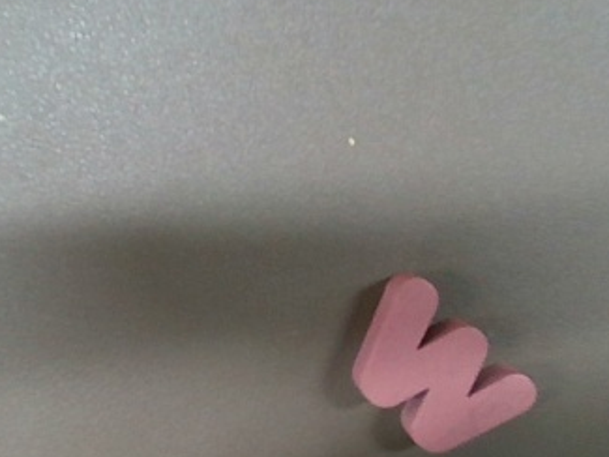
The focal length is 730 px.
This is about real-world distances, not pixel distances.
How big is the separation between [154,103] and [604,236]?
94 millimetres

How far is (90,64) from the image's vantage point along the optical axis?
5.23 inches

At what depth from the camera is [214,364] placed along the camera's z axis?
0.464ft

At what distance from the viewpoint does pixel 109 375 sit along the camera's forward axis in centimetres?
13.8

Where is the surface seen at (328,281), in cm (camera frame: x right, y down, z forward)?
(0.4, 1.1, 14.5)

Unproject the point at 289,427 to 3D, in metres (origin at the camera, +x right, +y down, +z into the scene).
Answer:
(-0.003, 0.040, 0.145)

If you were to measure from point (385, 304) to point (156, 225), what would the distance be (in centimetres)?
4.7

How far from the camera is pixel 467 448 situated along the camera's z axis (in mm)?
153

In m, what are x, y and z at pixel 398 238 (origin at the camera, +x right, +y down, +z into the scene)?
(0.018, 0.002, 0.146)

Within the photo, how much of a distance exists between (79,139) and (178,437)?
6.1 centimetres

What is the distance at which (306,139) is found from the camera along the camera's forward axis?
142 mm

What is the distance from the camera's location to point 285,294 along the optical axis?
14.3 centimetres

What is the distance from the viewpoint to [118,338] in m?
0.138

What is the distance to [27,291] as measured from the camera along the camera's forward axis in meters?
0.134

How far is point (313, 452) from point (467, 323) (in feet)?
0.134

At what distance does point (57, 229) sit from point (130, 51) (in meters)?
0.036

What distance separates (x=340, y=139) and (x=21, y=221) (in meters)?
0.063

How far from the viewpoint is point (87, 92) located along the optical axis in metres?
0.133
